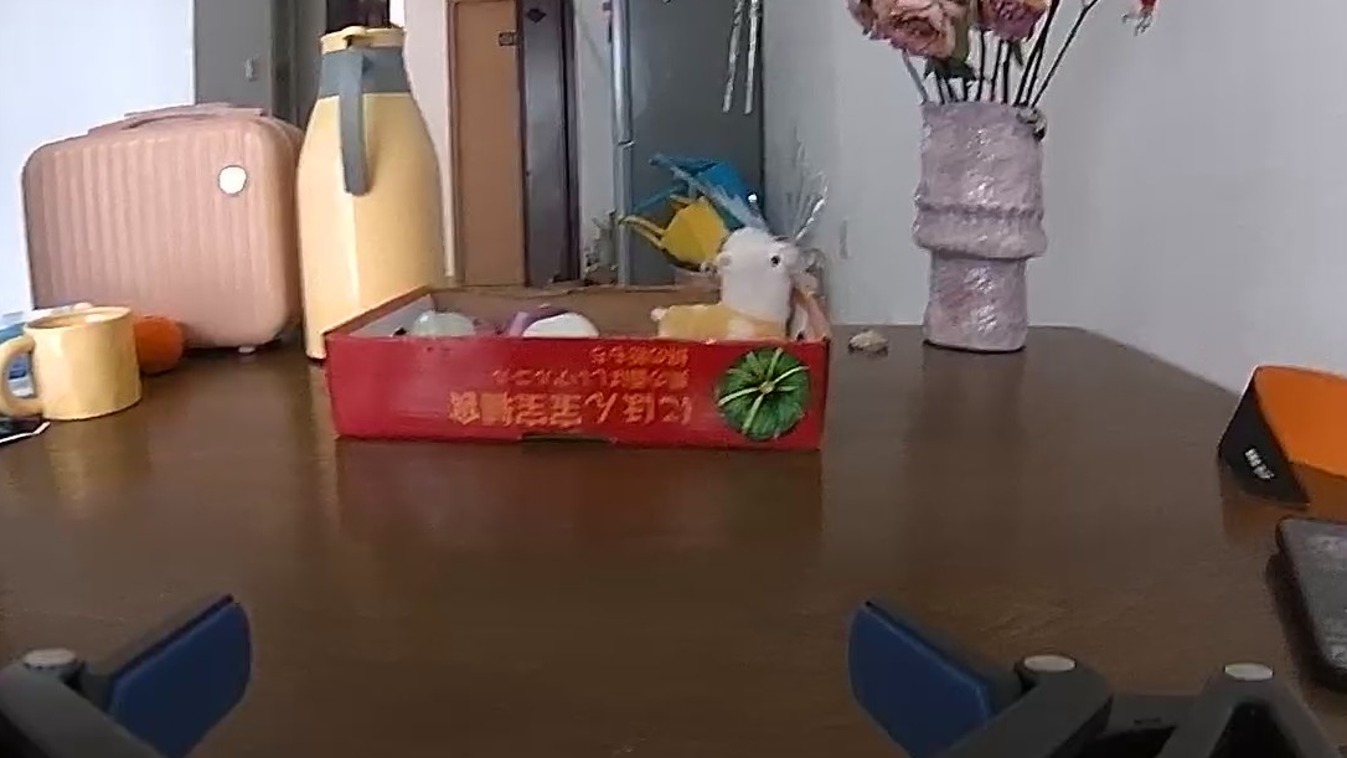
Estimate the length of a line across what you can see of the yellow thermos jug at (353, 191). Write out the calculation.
Real size: about 13.4 cm
Endpoints: (298, 195), (440, 186)
Size in the image = sqrt((440 - 298)^2 + (195 - 186)^2) = 142 px
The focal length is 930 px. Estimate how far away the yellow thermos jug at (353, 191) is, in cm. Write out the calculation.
Distance from the camera = focal length * real size / size in the image = 930 * 13.4 / 142 = 87.8 cm
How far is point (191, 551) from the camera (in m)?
0.44
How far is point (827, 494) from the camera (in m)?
0.49
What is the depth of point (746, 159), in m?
3.36
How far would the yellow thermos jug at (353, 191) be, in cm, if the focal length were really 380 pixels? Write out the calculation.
Distance from the camera = focal length * real size / size in the image = 380 * 13.4 / 142 = 35.9 cm
